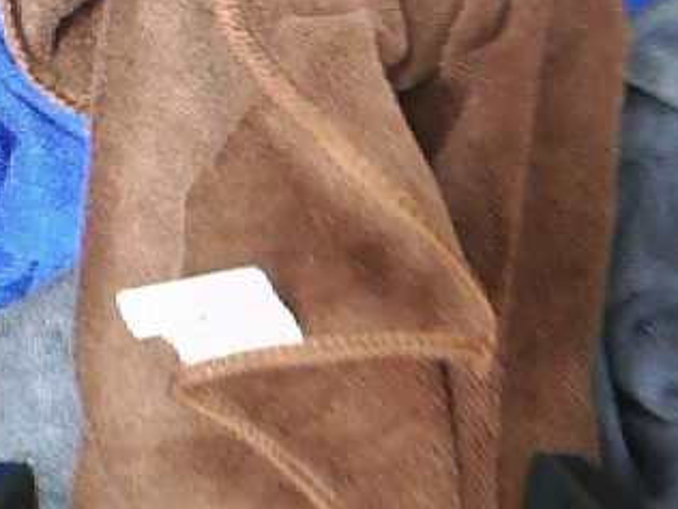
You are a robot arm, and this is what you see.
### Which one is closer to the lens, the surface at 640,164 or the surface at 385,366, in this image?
surface at 385,366

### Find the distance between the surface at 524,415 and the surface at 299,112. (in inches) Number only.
3.2

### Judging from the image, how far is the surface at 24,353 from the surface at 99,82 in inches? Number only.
2.6

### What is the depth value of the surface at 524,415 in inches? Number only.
9.0

